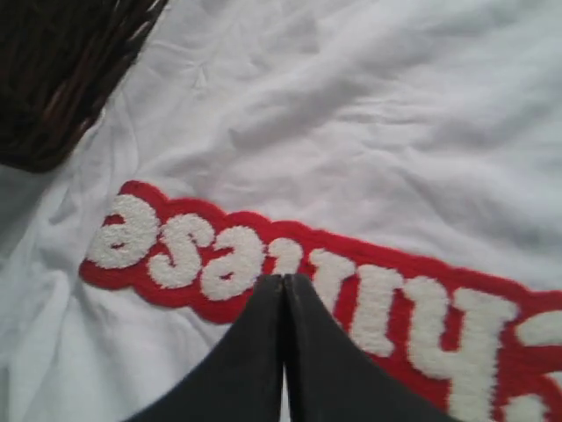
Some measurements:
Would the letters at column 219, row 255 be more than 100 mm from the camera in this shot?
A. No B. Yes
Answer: B
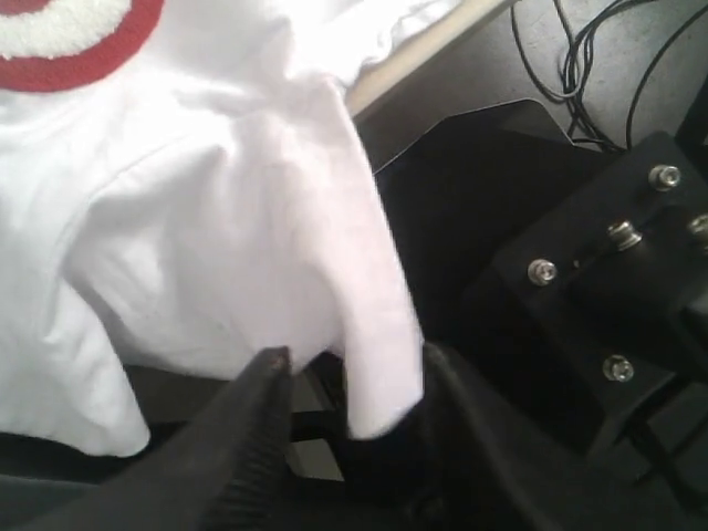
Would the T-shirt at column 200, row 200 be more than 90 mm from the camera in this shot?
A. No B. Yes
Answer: B
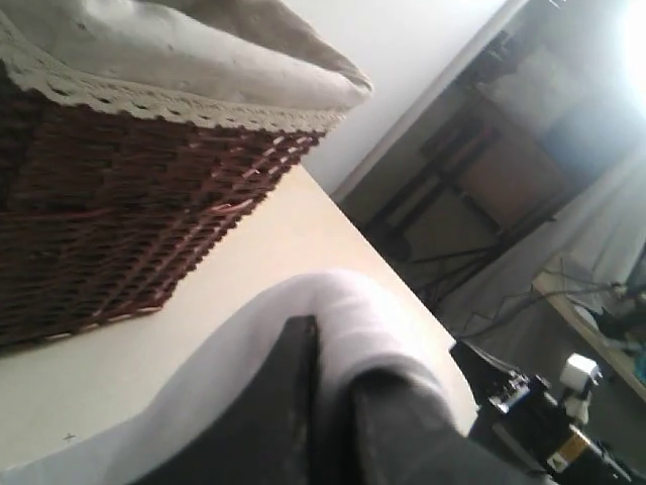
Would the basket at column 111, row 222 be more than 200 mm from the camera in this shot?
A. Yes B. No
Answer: A
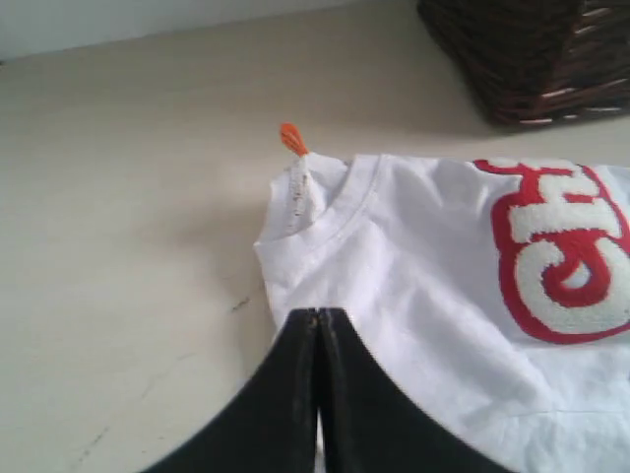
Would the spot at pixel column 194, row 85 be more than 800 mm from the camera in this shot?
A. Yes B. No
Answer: B
